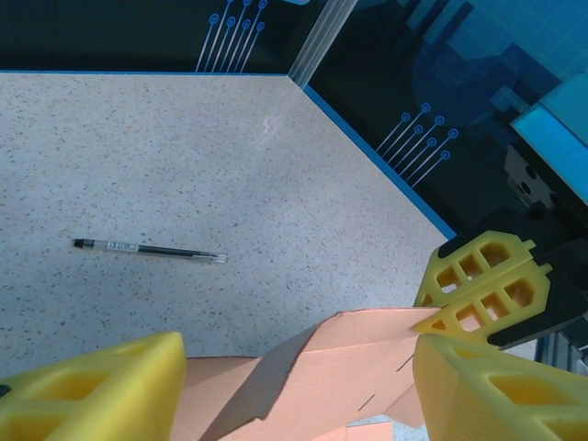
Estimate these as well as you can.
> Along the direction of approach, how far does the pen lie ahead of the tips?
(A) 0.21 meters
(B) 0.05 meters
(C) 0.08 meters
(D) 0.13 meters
(A) 0.21 meters
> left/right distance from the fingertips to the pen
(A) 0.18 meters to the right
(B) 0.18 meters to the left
(B) 0.18 meters to the left
